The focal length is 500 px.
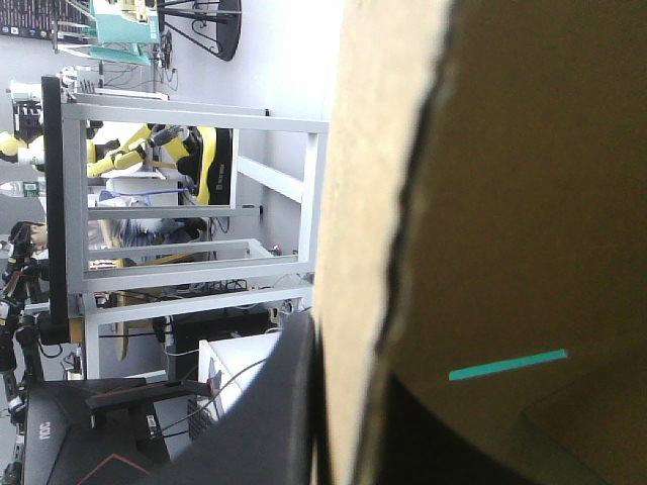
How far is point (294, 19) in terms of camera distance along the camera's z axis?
2516 millimetres

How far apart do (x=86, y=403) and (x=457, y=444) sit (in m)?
1.775

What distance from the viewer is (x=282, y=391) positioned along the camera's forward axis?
0.082 meters

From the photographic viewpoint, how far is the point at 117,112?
1.737m

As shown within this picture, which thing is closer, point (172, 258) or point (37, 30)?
point (172, 258)

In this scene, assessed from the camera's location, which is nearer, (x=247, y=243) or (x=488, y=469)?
(x=488, y=469)

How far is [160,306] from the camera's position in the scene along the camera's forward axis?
191.4 centimetres

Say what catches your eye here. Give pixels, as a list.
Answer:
- box [526,153]

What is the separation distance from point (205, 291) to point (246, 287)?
7.54 inches

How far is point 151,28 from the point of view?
117.39 inches

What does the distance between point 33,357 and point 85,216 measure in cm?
51.6

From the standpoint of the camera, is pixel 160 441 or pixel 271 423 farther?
pixel 160 441

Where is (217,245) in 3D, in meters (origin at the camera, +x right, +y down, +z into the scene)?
(-0.584, 0.161, 2.858)

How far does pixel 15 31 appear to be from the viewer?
4.274 meters

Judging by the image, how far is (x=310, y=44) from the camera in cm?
236.4

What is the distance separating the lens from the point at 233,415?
0.245 ft

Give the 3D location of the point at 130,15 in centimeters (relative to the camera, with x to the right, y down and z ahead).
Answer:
(-108.4, -115.7, 289.5)

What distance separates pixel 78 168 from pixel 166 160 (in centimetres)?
208.6
